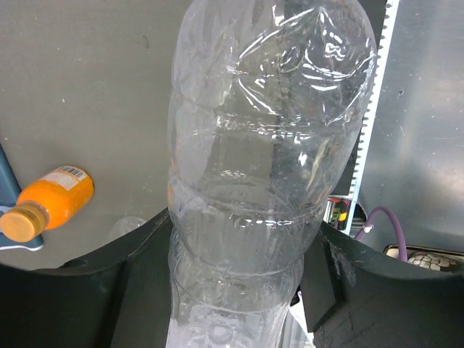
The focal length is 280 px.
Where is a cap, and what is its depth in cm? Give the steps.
Location: (23, 222)
Opposite edges: (13, 207), (33, 237)
Apparent size = sqrt((33 - 13)^2 + (237 - 207)^2) = 36 px
Physical size ≈ 3.9 cm
Distance = focal length * physical size / apparent size = 280 * 3.9 / 36 = 30.3 cm
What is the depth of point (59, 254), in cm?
46.3
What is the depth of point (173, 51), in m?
0.351
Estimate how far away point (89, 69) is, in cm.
35.9
